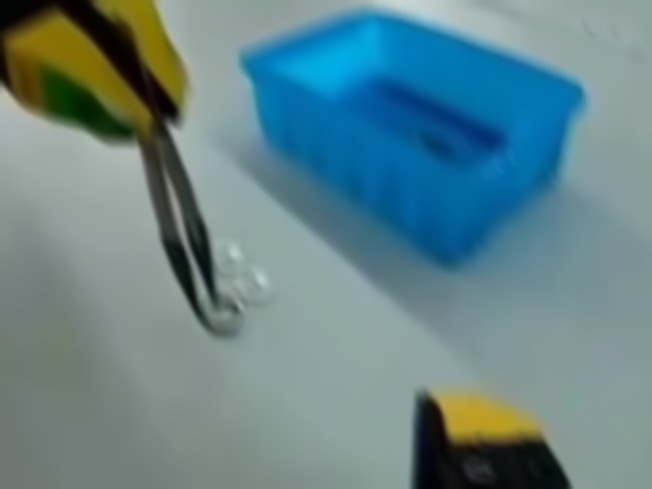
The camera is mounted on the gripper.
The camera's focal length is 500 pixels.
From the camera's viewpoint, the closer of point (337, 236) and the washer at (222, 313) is the washer at (222, 313).
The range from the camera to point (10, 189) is 272 millimetres.
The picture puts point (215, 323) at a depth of 204 millimetres.
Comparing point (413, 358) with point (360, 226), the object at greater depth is point (360, 226).
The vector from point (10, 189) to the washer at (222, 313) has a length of 182 millimetres.
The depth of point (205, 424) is 170 millimetres.
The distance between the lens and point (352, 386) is 183 millimetres.
